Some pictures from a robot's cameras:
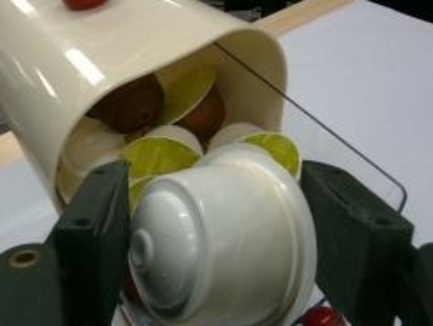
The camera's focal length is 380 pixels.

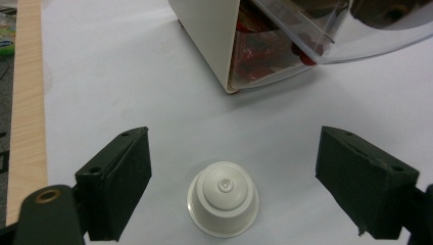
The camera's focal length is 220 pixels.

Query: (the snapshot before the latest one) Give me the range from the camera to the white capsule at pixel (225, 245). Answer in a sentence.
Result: I'd say 80 millimeters.
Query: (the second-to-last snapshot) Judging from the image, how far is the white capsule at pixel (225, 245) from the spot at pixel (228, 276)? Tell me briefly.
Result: 7 millimeters
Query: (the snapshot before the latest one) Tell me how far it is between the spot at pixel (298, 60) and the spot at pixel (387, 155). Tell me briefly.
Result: About 194 millimeters.
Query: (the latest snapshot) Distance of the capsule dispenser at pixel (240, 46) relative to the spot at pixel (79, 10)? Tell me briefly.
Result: Around 264 millimeters, point to point.
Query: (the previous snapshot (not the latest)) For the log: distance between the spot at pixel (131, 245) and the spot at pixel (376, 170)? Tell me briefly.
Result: Somewhere around 121 millimeters.
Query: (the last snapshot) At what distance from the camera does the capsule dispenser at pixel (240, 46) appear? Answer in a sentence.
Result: Its depth is about 159 millimeters.
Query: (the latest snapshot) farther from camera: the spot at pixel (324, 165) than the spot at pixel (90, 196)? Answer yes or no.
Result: Yes
